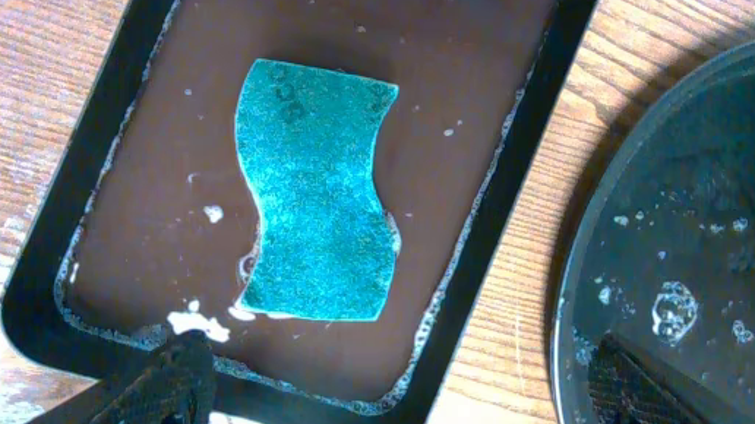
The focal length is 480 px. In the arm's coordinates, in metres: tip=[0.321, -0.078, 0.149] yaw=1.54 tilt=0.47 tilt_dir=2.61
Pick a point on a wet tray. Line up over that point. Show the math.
Wet tray: pixel (444, 10)
Spot straight below the gripper: (331, 241)
Gap right in the picture: about 0.057 m
Gap up in the picture: about 0.119 m
Picture right, in the arm's axes = (cos(yaw), sin(yaw)) = (cos(1.54), sin(1.54)) = (0.031, 1.000)
Picture up, in the arm's axes = (-sin(yaw), cos(yaw)) = (-1.000, 0.031)
Move = gap right * picture right + gap up * picture up = 0.057 * (0.031, 1.000) + 0.119 * (-1.000, 0.031) = (-0.117, 0.061) m
Target = tip + move = (0.321, -0.078) + (-0.117, 0.061) = (0.204, -0.017) m
Length of the move = sqrt((-0.117)^2 + 0.061^2) = 0.132 m
Lined up before the move (within 0.02 m)? 0.132 >= 0.02, so no
